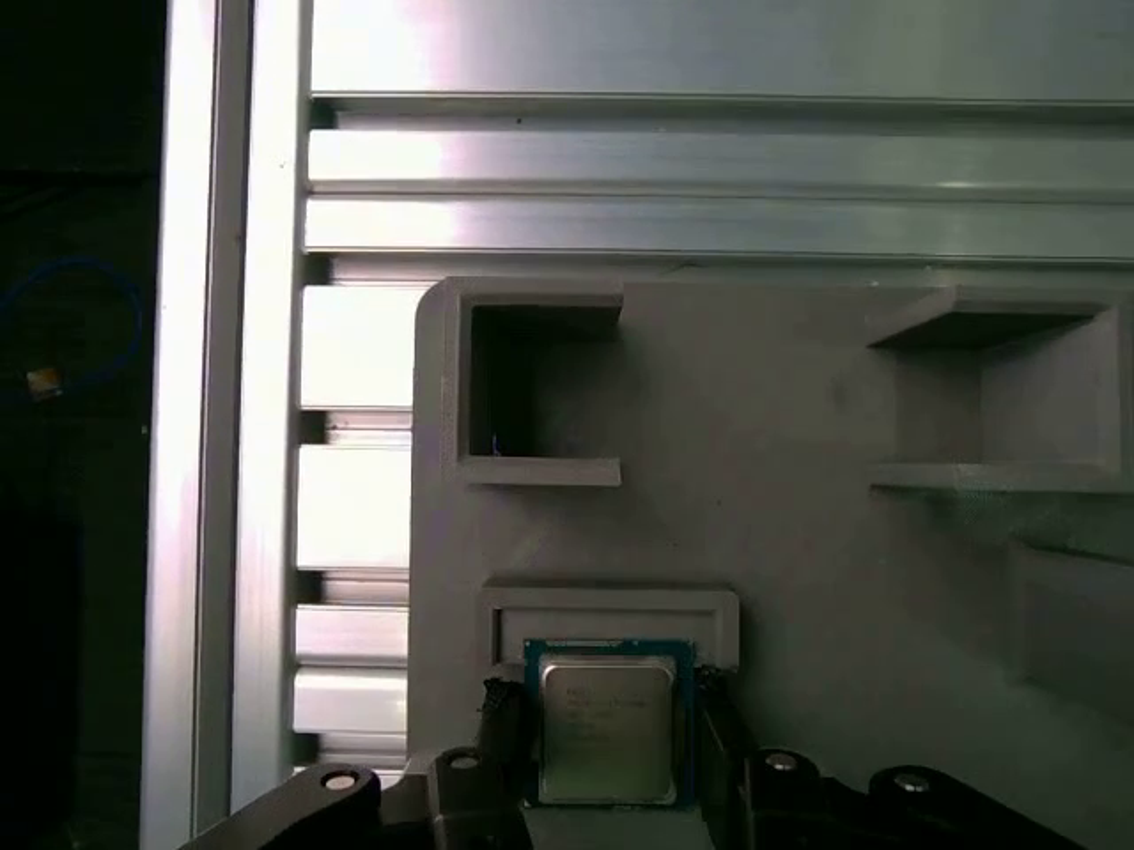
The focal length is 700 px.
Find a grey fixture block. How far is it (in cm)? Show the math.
Pixel: (518, 611)
Edge pixels: (479, 625), (739, 625)
Size in pixels = 739 - 479 = 260 px
Physical size ~ 5.7 cm
Depth = focal length * physical size / size in pixels = 700 * 5.7 / 260 = 15.3 cm
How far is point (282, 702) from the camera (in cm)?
17.4
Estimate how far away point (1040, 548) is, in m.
0.161
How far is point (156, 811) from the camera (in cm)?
17.2
